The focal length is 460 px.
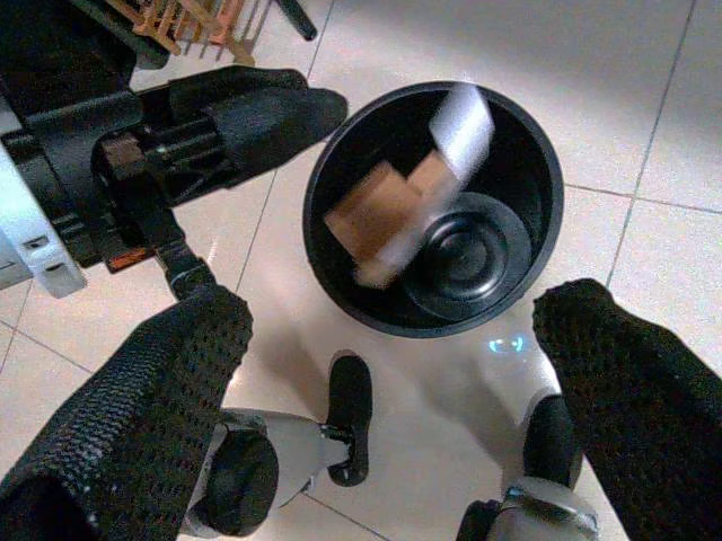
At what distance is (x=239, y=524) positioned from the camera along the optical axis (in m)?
0.322

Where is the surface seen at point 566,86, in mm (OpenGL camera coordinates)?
(290, 248, -633)

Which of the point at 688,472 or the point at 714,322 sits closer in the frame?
the point at 688,472

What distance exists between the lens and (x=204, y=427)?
3.24 inches

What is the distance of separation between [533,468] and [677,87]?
511 millimetres

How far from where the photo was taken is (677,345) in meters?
0.071

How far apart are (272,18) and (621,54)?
574mm

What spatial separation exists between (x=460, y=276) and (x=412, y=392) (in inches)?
6.93

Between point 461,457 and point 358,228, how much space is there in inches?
14.29

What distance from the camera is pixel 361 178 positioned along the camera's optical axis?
1.724 feet

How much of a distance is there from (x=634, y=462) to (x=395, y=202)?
1.166ft

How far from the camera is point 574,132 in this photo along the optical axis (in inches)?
24.46

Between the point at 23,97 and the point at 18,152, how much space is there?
15 mm

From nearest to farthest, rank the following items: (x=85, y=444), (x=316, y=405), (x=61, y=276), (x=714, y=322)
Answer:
(x=85, y=444)
(x=61, y=276)
(x=714, y=322)
(x=316, y=405)

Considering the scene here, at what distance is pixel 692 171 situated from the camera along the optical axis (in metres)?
0.564

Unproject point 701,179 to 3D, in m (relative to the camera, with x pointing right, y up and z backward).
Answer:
(0.421, 0.104, -0.559)

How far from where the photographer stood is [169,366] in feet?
0.230

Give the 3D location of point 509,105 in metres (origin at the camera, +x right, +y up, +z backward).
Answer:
(0.136, 0.144, -0.412)

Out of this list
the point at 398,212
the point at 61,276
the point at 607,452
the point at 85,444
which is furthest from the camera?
the point at 398,212

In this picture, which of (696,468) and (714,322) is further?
(714,322)

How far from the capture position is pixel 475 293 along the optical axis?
2.023 ft

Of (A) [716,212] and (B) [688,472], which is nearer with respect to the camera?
(B) [688,472]

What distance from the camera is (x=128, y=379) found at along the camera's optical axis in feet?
0.216
